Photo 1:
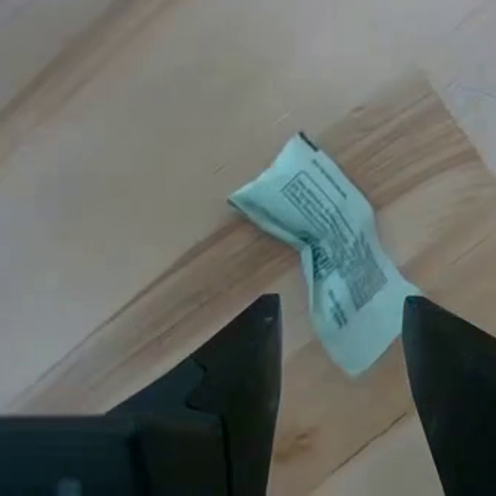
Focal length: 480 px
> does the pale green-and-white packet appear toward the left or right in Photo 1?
right
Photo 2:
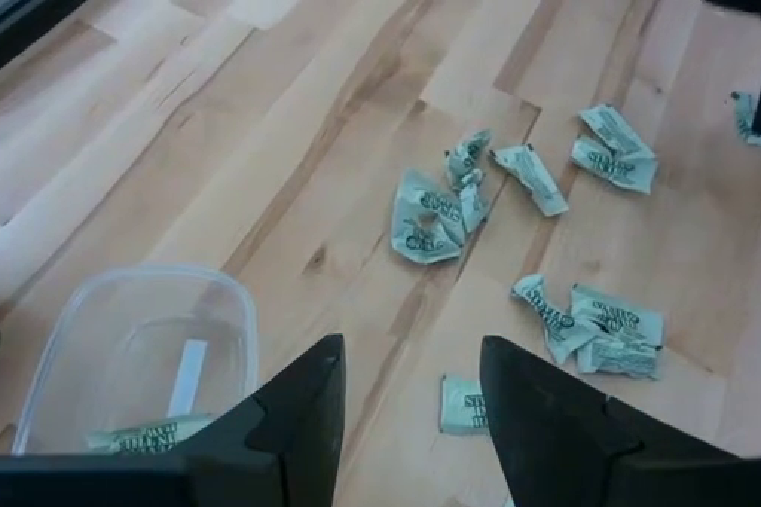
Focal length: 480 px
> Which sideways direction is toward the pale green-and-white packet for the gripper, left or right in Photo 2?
right
